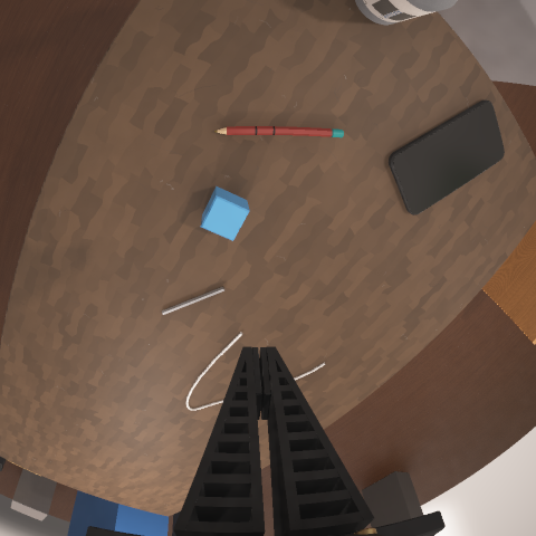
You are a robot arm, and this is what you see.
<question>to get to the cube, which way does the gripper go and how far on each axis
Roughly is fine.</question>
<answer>Left: 2 centimeters, up: 1 centimeter, forward: 16 centimeters.</answer>
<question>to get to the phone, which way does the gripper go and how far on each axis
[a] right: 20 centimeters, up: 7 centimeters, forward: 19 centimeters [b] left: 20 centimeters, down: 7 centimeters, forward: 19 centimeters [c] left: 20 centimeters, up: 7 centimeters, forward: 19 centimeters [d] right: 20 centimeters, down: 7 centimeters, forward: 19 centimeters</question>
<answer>a</answer>
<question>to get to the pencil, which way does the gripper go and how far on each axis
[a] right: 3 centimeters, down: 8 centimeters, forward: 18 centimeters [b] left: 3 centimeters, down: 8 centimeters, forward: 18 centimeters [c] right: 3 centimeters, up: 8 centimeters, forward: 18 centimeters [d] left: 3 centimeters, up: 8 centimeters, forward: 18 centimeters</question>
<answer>c</answer>
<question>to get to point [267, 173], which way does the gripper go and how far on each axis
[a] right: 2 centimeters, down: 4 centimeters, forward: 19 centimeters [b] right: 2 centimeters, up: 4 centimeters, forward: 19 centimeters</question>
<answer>b</answer>
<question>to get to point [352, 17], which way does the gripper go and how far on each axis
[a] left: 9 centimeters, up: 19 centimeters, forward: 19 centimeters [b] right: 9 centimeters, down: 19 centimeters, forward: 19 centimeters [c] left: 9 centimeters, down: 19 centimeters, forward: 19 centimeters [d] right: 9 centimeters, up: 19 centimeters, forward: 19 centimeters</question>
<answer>d</answer>
